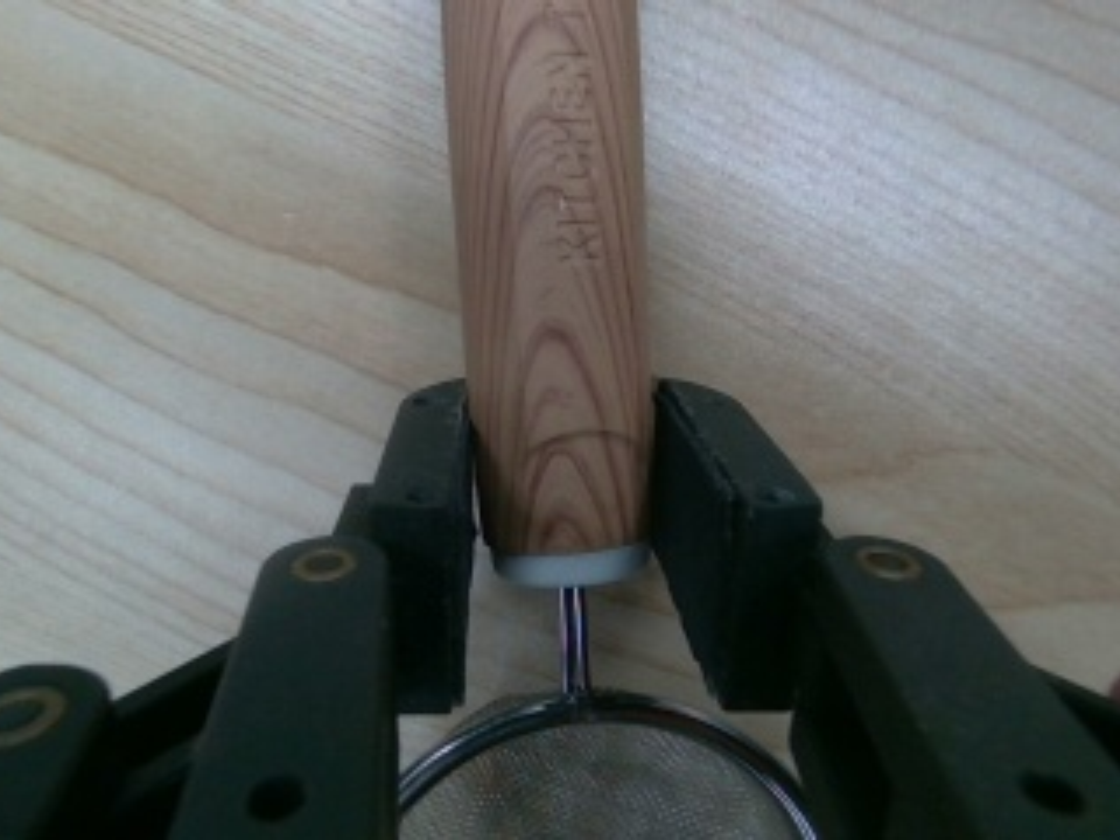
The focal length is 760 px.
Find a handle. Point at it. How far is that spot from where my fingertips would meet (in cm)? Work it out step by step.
Where the fingertips would meet: pixel (579, 464), depth: about 11.2 cm
Handle: pixel (540, 54), depth: about 7.6 cm
Ahead = object depth - fingertip depth = 7.6 - 11.2 = -3.6 cm
Right of the fingertips: about -0.7 cm
Down from the fingertips: about -4.3 cm
Straight-line distance = sqrt(ahead^2 + right^2 + down^2) = sqrt((-3.6)^2 + (-0.7)^2 + (-4.3)^2) = 5.7 cm
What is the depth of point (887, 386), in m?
0.106
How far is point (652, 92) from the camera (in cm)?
10.2
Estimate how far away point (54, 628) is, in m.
0.130
